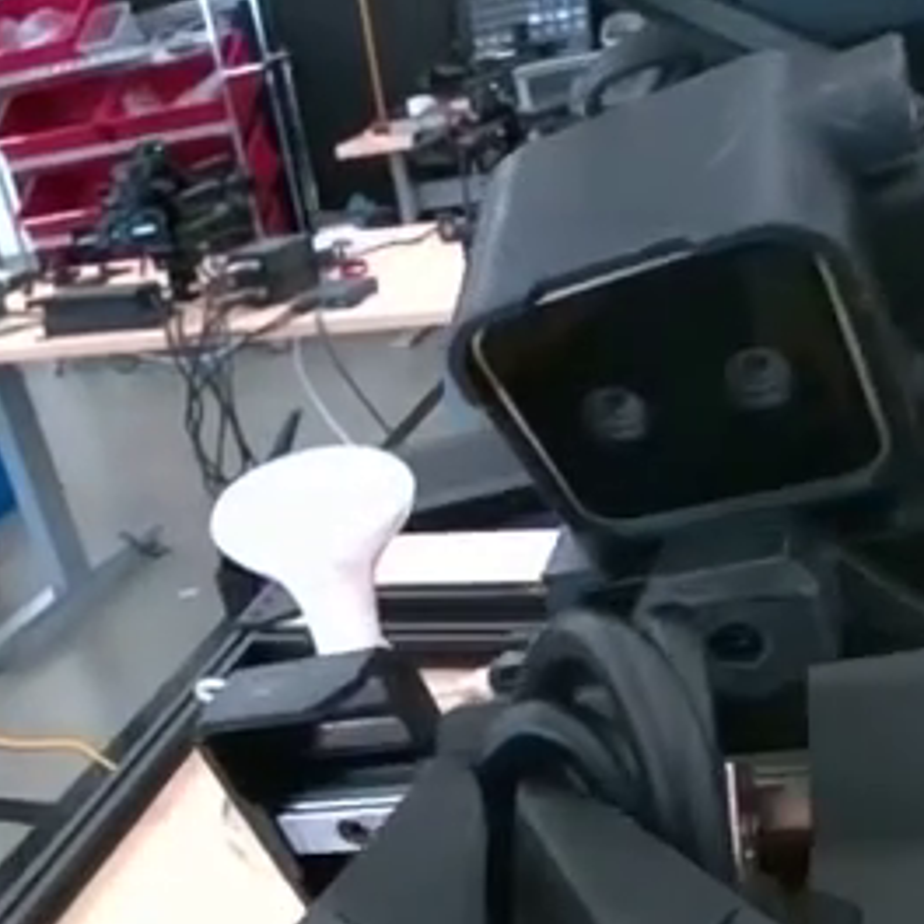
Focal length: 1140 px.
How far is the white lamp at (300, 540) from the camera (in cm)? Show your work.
True size: about 7.8 cm
Endpoints: (211, 521), (378, 557)
Size in the image = sqrt((378 - 211)^2 + (557 - 521)^2) = 171 px
Distance from the camera = focal length * true size / size in the image = 1140 * 7.8 / 171 = 52.0 cm
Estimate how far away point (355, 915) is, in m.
0.074
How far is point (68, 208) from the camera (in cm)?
482.6
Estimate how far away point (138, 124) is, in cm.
453.4
